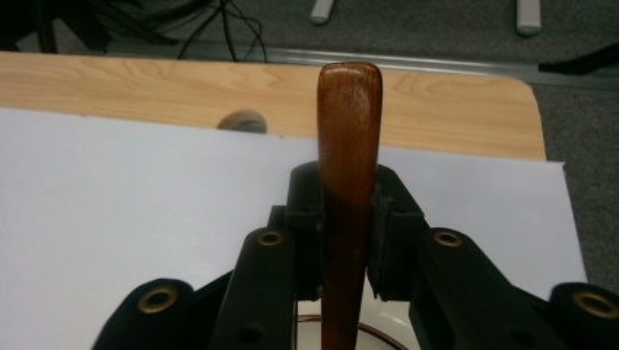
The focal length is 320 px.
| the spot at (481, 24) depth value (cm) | 119.7 |
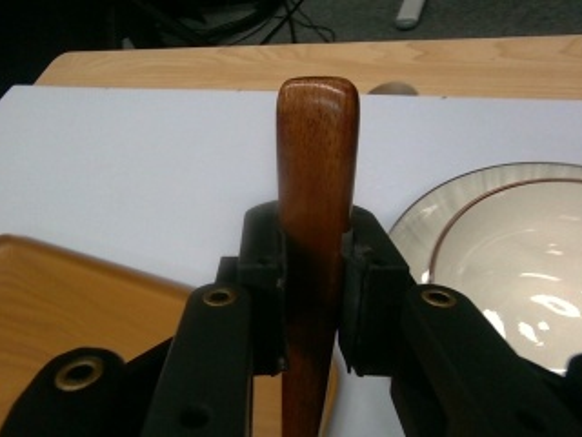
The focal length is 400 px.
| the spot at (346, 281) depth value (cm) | 8.7 |
